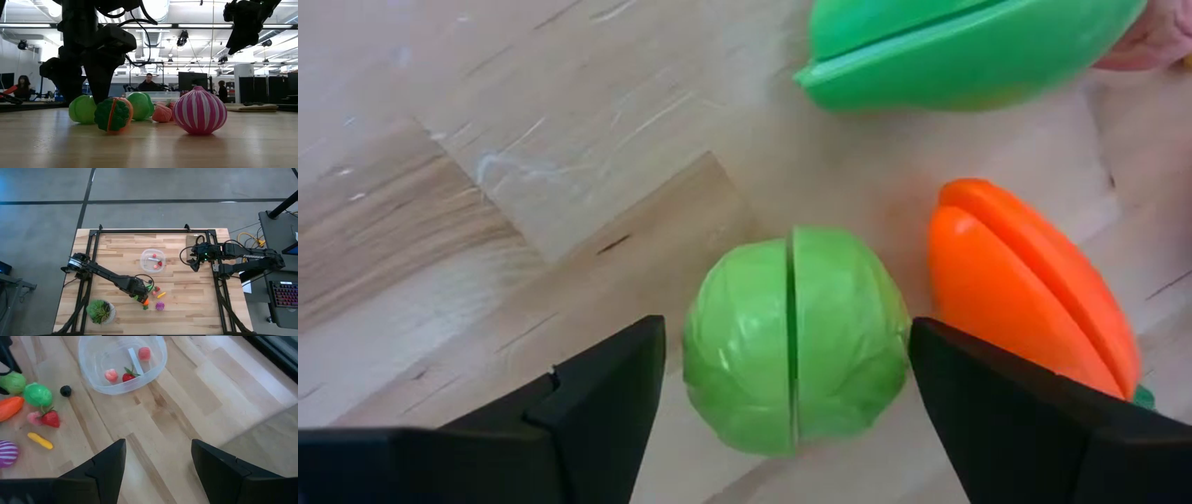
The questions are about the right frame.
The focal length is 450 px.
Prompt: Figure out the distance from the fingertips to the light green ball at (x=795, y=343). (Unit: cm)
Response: approximately 2.3 centimeters

